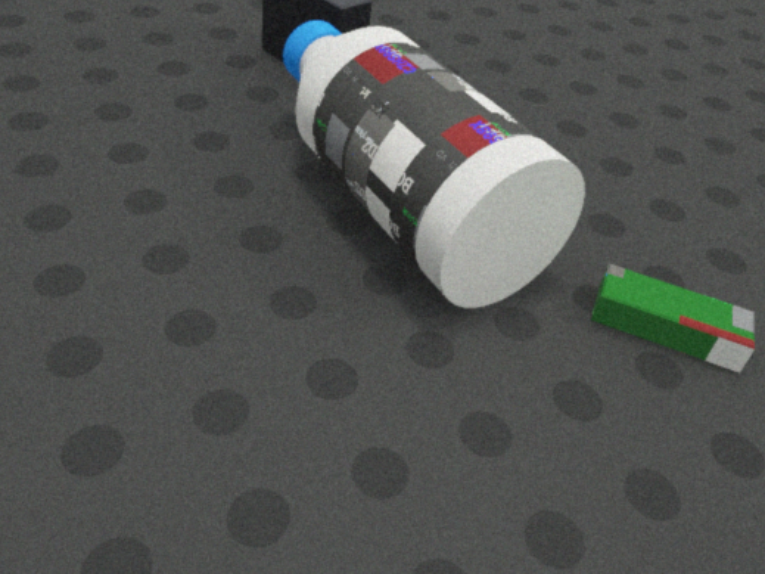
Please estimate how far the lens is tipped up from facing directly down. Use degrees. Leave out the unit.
47
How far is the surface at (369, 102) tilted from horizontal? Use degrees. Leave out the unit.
45
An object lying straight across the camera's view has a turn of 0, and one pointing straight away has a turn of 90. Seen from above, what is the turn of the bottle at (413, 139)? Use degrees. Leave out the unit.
58
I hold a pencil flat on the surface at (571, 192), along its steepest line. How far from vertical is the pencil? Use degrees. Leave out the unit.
0
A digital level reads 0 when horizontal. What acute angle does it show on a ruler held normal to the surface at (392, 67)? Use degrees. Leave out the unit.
75
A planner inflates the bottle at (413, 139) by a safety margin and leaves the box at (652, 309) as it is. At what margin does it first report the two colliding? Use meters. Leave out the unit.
0.019
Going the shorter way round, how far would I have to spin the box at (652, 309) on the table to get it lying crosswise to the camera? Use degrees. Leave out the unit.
22
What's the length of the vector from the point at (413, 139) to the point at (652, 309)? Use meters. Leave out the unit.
0.105
